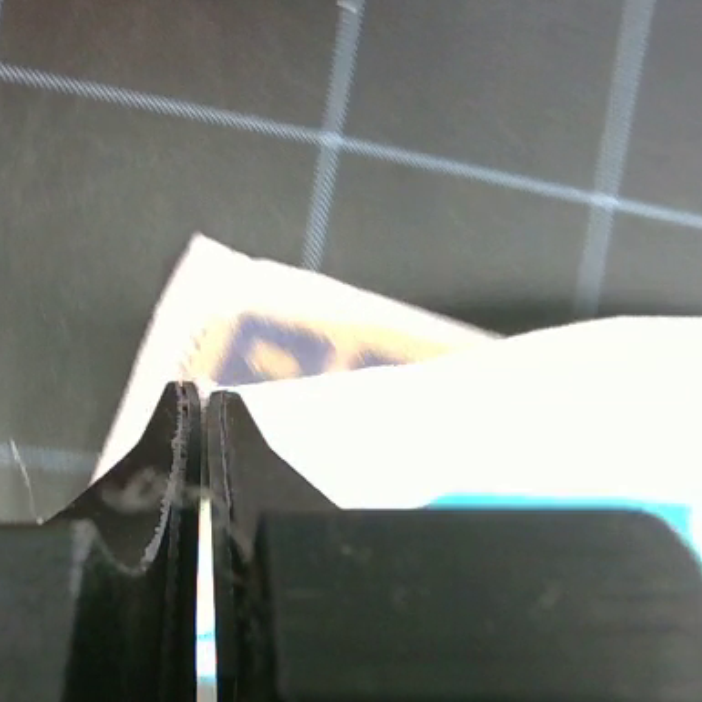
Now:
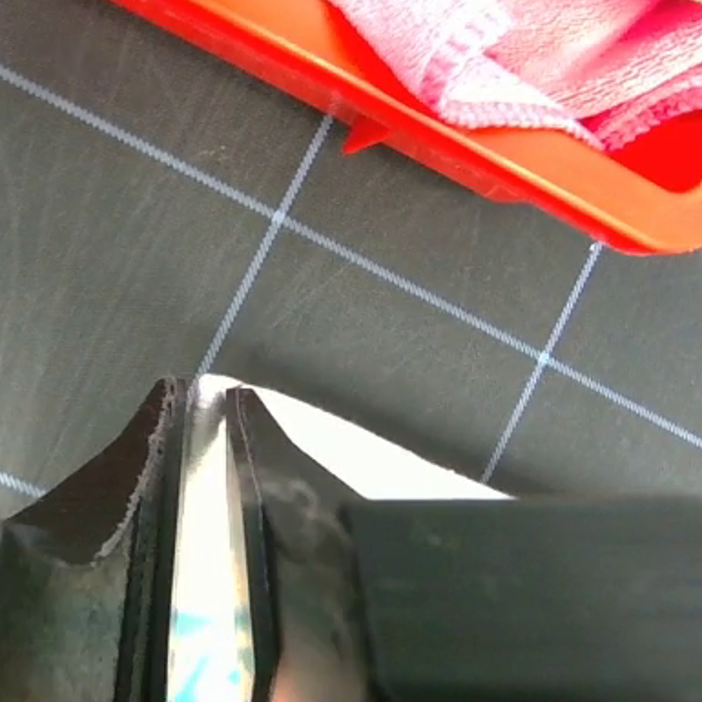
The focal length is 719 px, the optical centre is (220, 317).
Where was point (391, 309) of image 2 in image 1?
[145, 133]
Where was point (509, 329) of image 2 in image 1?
[286, 120]
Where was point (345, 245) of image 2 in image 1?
[71, 77]
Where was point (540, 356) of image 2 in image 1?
[330, 141]
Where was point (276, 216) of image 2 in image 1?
out of view
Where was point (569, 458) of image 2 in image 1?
[393, 239]
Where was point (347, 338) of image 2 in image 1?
[107, 178]
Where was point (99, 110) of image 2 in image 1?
out of view
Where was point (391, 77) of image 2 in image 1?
out of view
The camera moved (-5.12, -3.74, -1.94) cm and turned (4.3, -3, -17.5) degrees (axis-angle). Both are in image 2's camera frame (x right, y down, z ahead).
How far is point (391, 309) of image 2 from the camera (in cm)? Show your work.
Match in image 1: (145, 133)
Lens distortion: small
With the camera's turn undone = (145, 133) rotated by (-4.3, 3, 17.5) degrees = (233, 181)
Shift in x = 233 − 391 = -158 px
Pixels from centre = 233 − 220 = 13 px
Depth = (focal length × move right − pixels from centre × move ahead) ÷ shift = (719 × (-5.12) − 13 × (-1.94)) ÷ (-158) = (-3681.28 − (-25.22)) ÷ (-158) = -3656.06 ÷ (-158) = 23.1 cm
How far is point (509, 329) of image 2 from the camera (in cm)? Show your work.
Match in image 1: (286, 120)
Lens distortion: small
With the camera's turn undone = (286, 120) rotated by (-4.3, 3, 17.5) degrees = (370, 209)
Shift in x = 370 − 509 = -139 px
Pixels from centre = 370 − 220 = 150 px
Depth = (focal length × move right − pixels from centre × move ahead) ÷ shift = (719 × (-5.12) − 150 × (-1.94)) ÷ (-139) = (-3681.28 − (-291)) ÷ (-139) = -3390.28 ÷ (-139) = 24.4 cm
